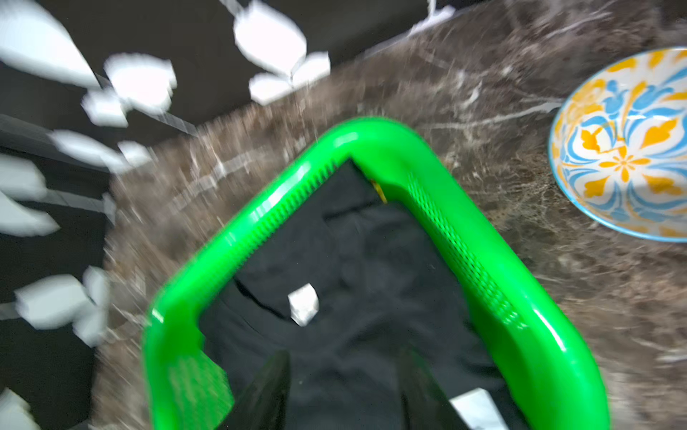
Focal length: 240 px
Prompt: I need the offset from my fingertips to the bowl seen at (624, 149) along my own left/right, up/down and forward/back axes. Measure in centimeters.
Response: right 23.2, up 4.8, forward 14.0

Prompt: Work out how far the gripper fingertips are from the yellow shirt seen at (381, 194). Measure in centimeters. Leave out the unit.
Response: 17.6

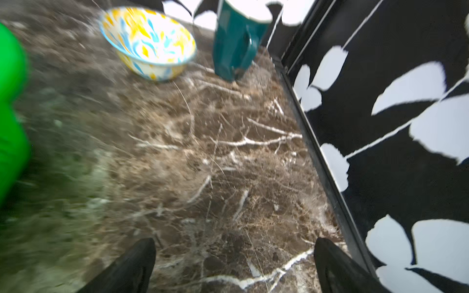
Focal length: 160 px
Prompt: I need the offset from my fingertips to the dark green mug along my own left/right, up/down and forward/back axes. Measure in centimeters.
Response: right 0.4, up 11.9, forward 23.5

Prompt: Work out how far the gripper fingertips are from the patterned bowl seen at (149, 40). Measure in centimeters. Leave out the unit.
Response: 31.3

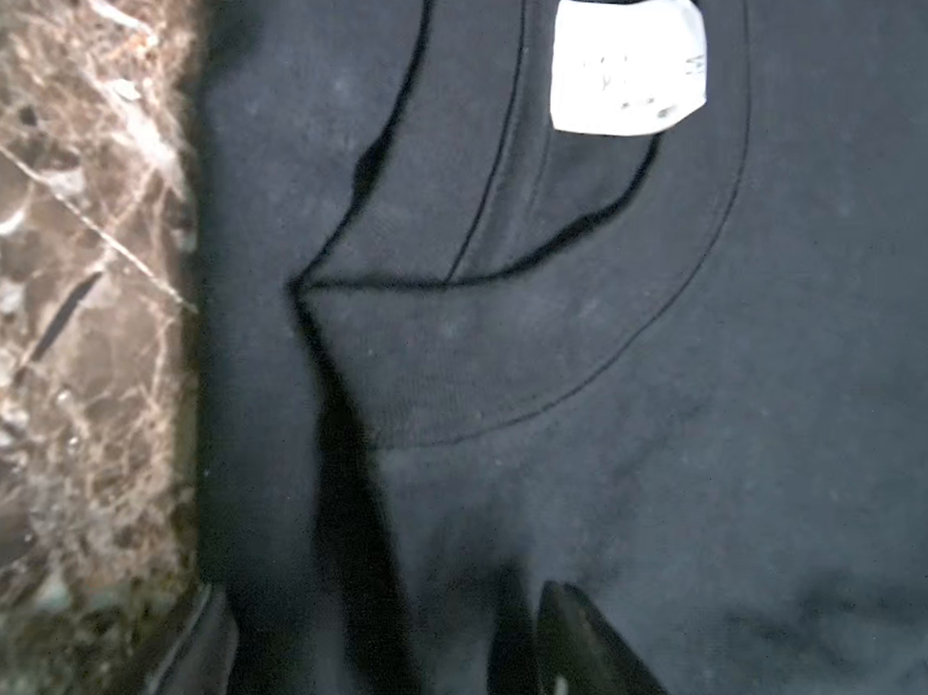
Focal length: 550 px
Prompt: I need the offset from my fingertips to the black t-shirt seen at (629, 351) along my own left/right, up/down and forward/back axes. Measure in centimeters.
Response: right 5.0, up 3.0, forward 3.2

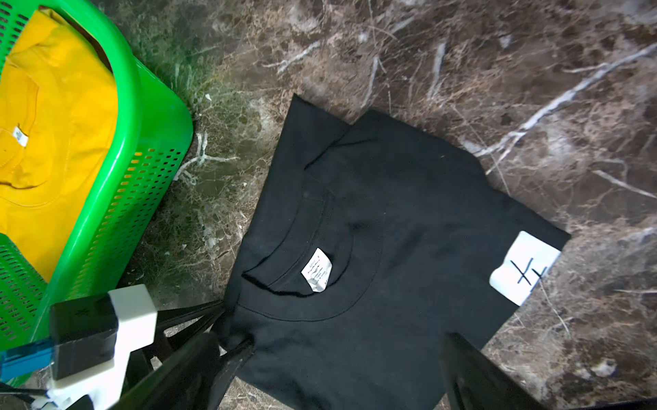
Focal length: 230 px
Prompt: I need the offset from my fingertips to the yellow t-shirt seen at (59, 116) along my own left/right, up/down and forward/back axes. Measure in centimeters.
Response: left 27.3, up 6.3, forward 18.5

